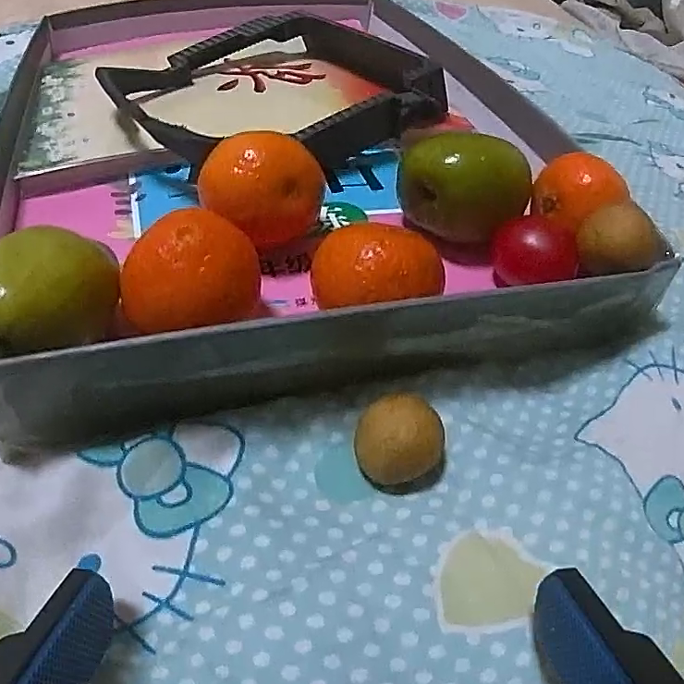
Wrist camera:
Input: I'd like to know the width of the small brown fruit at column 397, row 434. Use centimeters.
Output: 2.3 cm
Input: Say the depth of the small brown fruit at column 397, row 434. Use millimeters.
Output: 137 mm
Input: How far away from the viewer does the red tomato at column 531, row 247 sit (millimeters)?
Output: 167 mm
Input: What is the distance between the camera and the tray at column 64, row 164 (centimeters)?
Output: 18.8 cm
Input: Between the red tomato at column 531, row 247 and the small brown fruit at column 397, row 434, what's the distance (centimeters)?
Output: 8.1 cm
